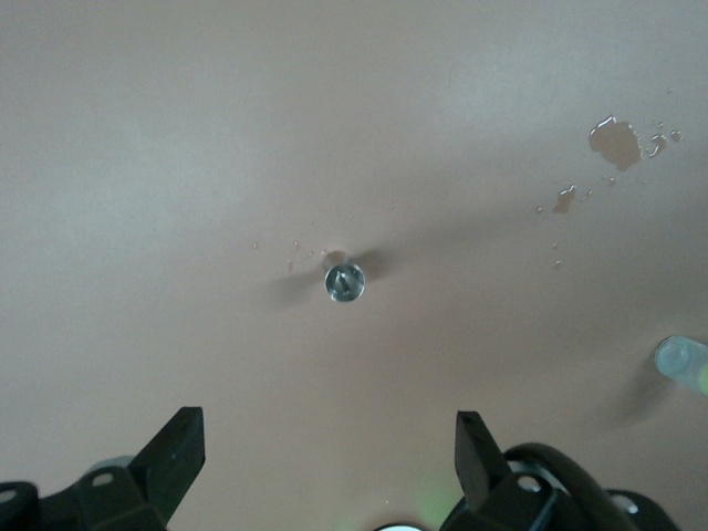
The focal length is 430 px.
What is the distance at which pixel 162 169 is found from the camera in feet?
1.854

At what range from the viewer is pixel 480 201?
2.062 feet

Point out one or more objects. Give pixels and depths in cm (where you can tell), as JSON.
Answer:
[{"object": "tall pale green bottle", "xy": [683, 361], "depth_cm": 67.6}, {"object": "wet spill", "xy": [616, 142], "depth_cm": 63.6}, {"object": "small metal jigger", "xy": [345, 281]}]

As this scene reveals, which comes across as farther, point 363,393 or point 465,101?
point 363,393

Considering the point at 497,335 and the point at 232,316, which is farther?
the point at 497,335

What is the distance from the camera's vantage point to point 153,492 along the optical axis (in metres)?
0.115

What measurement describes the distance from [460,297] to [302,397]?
0.287 meters

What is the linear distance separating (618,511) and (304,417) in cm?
61.4

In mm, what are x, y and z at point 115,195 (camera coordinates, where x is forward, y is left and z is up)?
(564, 320, 99)

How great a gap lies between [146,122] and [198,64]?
0.328 ft

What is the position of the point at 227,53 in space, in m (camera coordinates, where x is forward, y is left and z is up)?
(0.547, 0.167, 0.278)

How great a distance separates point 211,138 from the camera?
1.853ft

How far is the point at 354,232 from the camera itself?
0.614 meters

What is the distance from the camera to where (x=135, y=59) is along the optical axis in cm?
53.5

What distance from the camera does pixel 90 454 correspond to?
63.2 cm

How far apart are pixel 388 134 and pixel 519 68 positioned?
207mm

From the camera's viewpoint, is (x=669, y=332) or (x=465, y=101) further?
(x=669, y=332)

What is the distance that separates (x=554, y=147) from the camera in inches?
24.65
